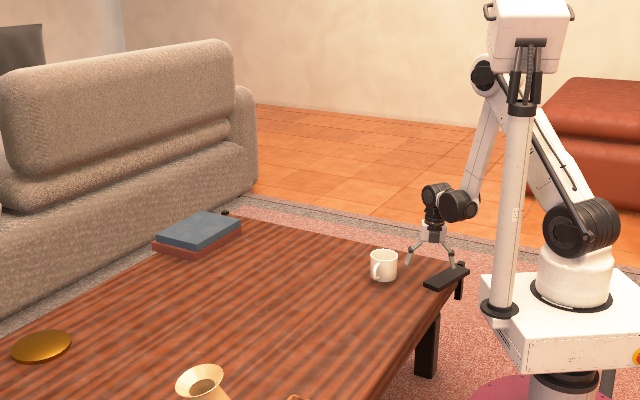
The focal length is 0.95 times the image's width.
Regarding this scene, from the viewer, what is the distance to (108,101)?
2853mm

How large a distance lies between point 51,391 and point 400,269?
1.12m

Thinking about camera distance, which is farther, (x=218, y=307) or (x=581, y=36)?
(x=581, y=36)

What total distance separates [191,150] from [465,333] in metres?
1.92

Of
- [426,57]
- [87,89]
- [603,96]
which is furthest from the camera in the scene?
[426,57]

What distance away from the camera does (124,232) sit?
3085 millimetres

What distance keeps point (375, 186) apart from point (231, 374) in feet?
9.22

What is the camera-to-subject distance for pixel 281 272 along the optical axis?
6.712 feet

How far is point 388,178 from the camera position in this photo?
438.2 centimetres

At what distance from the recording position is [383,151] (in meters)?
5.03

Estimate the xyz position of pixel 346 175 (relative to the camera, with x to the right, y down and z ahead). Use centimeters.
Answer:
(19.4, -17.9, 445.1)

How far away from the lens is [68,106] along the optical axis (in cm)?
266.2

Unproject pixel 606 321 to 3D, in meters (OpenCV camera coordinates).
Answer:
(0.655, 0.278, 1.393)

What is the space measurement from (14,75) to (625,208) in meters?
3.39

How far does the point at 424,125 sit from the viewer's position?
19.200ft

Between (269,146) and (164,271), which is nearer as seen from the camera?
(164,271)

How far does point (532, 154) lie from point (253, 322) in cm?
89.1

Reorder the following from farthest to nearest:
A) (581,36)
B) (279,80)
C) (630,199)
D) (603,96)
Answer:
(279,80) > (581,36) > (603,96) > (630,199)

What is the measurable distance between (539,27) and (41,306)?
2370mm

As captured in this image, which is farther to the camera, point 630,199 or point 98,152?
point 630,199

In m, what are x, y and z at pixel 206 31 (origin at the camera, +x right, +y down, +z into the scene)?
(-1.283, -1.905, 6.885)

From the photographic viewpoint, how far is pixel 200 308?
1.83 metres

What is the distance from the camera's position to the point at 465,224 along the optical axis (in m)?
3.59
